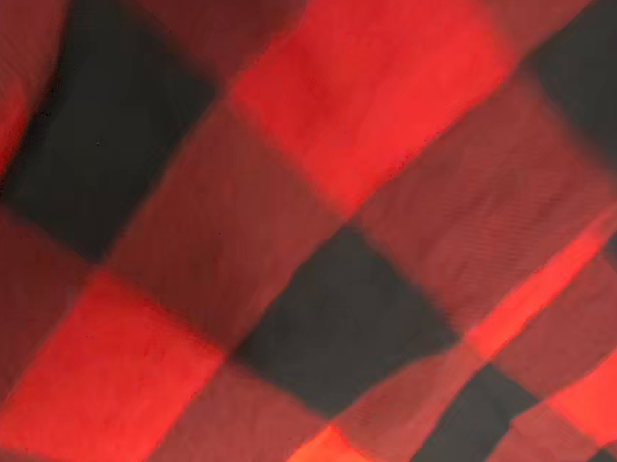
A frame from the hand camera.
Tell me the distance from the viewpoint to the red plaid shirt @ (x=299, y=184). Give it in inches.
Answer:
4.1
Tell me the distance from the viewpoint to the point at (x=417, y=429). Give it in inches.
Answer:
6.1
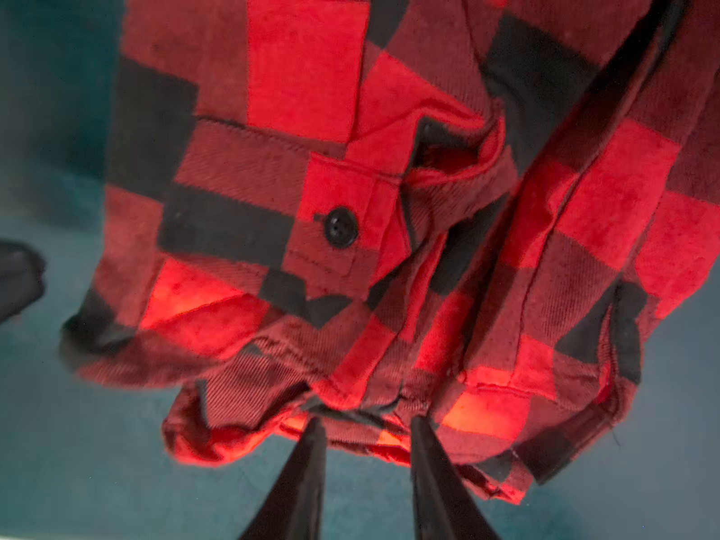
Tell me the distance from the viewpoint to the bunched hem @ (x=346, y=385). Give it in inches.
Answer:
4.4
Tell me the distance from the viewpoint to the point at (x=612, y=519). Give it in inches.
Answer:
8.7
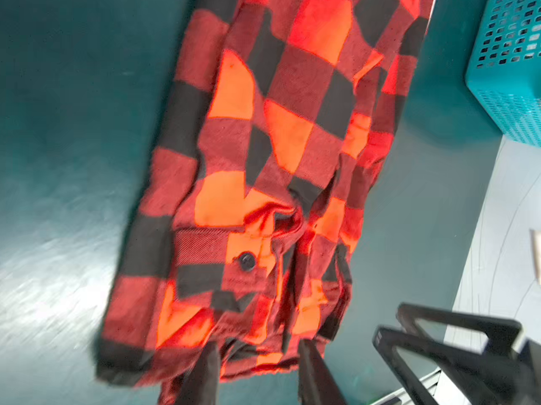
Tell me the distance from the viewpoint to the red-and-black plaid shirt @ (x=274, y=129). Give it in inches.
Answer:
8.0
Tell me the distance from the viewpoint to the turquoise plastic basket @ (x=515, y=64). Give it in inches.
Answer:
13.9
